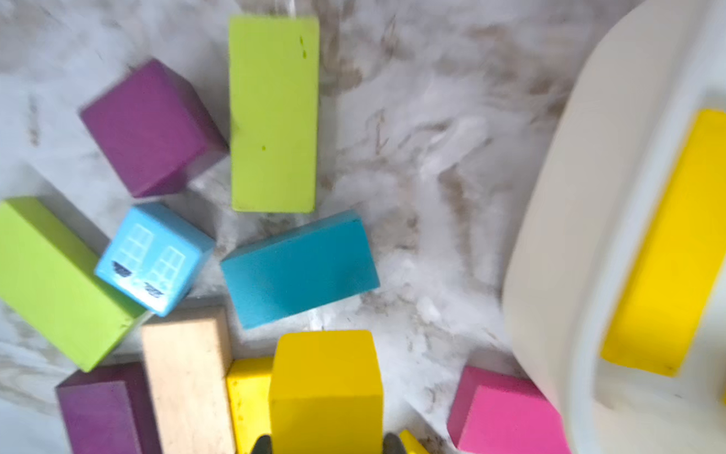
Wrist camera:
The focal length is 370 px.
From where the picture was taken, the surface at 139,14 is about 0.129 meters away.
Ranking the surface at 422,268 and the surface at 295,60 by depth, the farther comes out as the surface at 422,268.
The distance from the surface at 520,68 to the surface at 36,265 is 0.188 meters.
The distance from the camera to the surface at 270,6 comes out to 0.134 meters.
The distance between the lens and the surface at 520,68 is 0.146 meters.
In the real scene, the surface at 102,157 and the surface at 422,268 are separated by 0.131 meters, point to point.
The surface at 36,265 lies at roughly 0.122 meters from the camera.
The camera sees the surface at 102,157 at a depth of 0.134 meters.
